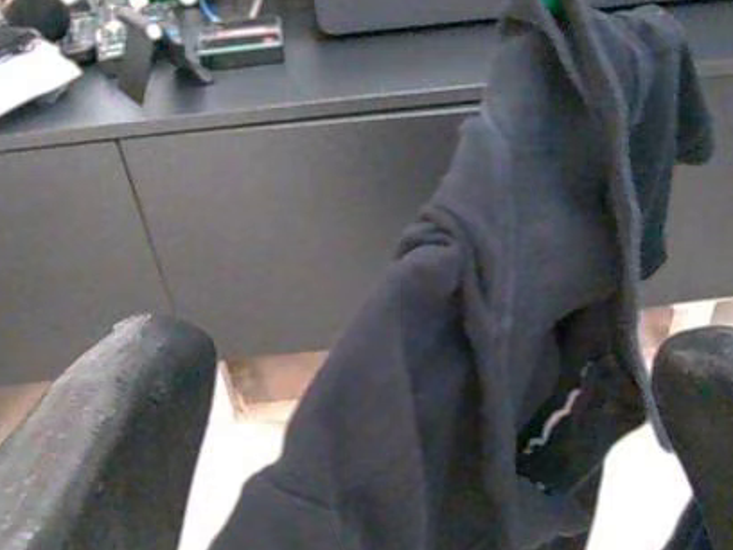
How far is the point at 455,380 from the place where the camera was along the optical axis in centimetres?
24.4

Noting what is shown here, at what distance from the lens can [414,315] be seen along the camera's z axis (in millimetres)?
237

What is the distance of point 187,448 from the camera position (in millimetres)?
89

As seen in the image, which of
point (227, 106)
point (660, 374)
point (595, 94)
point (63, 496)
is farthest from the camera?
point (227, 106)

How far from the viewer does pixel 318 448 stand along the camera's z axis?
0.242 metres

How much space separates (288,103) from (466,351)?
52.0cm

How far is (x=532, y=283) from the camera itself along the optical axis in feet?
0.802

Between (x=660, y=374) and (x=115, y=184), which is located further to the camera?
(x=115, y=184)

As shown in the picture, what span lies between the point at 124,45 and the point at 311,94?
22.6cm

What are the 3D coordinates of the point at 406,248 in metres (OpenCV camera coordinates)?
(0.014, -0.009, 0.245)

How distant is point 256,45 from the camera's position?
0.780 metres

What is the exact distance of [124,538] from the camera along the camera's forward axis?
0.069 meters

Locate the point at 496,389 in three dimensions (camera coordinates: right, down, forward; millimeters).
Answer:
(44, 38, 240)

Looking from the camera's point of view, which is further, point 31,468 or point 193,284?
point 193,284

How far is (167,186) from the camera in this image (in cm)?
76.0

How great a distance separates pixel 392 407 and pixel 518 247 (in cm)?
6.7

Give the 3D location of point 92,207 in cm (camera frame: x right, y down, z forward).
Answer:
(-28.5, -7.0, 76.9)

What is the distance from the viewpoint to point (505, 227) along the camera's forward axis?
0.232m

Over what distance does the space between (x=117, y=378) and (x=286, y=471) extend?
17.6 cm

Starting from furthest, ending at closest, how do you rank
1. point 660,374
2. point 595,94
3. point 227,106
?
point 227,106
point 595,94
point 660,374

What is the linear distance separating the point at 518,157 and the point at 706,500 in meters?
0.163

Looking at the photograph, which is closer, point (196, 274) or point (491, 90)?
point (491, 90)
